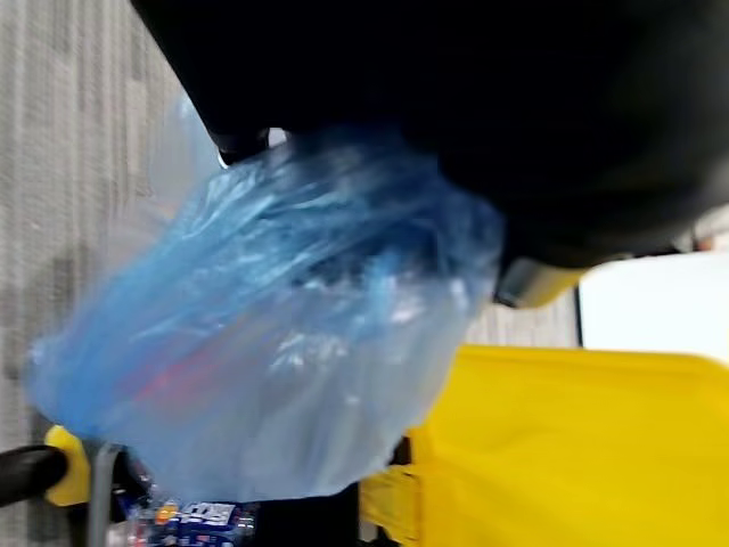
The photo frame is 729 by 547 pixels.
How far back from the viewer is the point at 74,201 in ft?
1.781

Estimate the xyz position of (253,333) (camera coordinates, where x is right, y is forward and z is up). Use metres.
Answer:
(-0.031, 0.093, -0.010)

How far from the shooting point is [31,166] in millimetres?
510

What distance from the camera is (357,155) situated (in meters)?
0.080

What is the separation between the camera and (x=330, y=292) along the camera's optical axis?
0.087 meters

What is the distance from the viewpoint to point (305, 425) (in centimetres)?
11.3

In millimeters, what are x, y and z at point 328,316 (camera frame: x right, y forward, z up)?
(-11, 90, -6)

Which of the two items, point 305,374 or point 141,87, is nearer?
point 305,374

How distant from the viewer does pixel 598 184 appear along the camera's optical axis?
63mm

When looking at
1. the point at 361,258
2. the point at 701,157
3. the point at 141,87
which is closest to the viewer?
the point at 701,157

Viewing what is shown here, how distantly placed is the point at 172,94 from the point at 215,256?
0.728 m

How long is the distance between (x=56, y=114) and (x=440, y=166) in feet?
2.329

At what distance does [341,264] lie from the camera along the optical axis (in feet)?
0.279

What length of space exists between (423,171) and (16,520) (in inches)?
28.21

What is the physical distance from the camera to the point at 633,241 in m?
0.072

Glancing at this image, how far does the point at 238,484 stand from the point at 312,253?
9.9 centimetres

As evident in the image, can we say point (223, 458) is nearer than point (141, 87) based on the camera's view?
Yes

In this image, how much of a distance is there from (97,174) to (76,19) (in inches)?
9.56

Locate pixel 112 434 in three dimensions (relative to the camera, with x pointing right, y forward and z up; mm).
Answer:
(-75, 105, -41)

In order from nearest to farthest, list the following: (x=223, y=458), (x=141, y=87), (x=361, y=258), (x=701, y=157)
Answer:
(x=701, y=157), (x=361, y=258), (x=223, y=458), (x=141, y=87)

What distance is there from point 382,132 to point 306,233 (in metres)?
0.028

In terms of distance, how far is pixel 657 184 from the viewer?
62 millimetres
